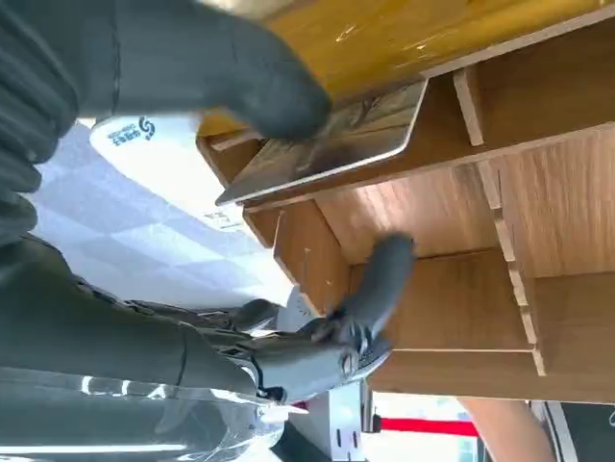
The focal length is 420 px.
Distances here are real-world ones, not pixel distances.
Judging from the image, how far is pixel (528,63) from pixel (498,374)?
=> About 0.149 metres.
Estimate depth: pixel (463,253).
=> About 0.220 metres.
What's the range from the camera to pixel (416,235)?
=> About 0.224 metres.
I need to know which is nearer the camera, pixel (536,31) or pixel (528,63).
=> Pixel (536,31).
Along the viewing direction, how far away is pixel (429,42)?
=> About 0.118 metres.
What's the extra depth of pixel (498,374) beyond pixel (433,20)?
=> About 0.088 metres.
